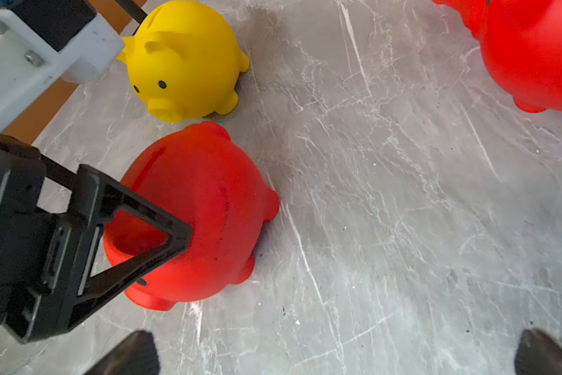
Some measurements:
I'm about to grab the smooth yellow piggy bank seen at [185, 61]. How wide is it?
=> Maybe 10.5 centimetres.
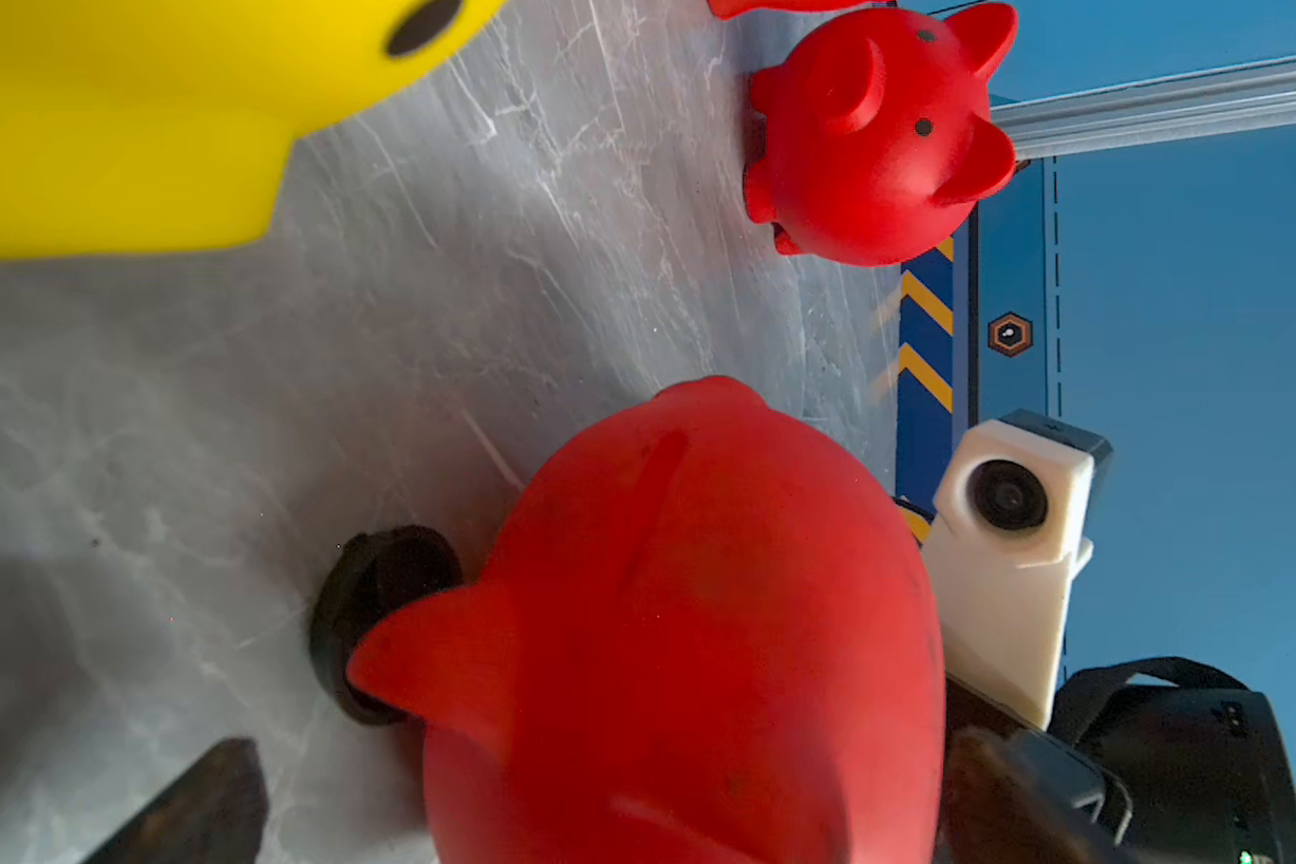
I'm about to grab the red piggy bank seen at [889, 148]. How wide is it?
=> Maybe 9.5 centimetres.
